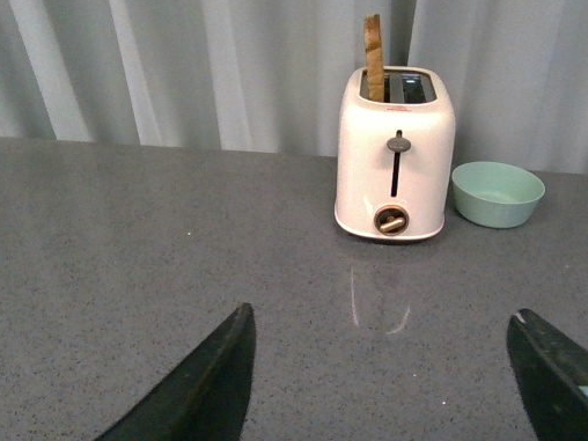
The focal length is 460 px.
To center on the cream toaster, the arm must translate right.
The approach-axis offset between the TCP and the cream toaster is 36.1 cm.
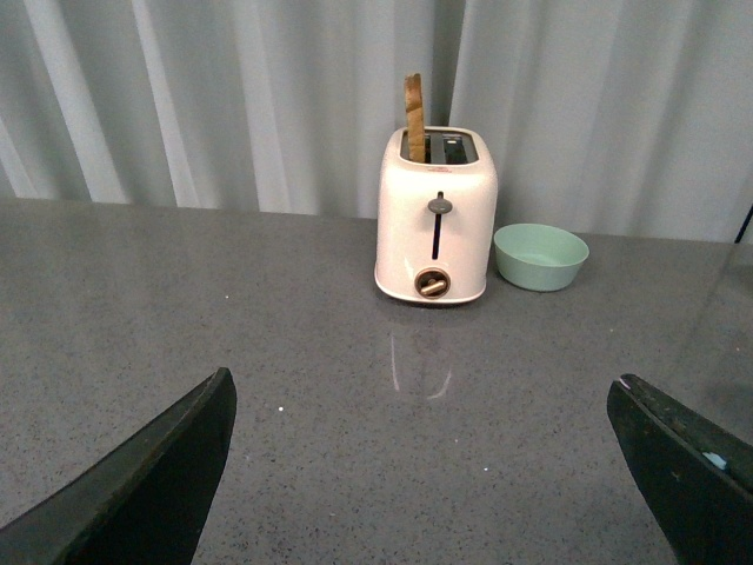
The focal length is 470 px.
To center on the cream toaster, the arm must translate right.
The approach-axis offset between the TCP and the cream toaster is 36.9 cm.
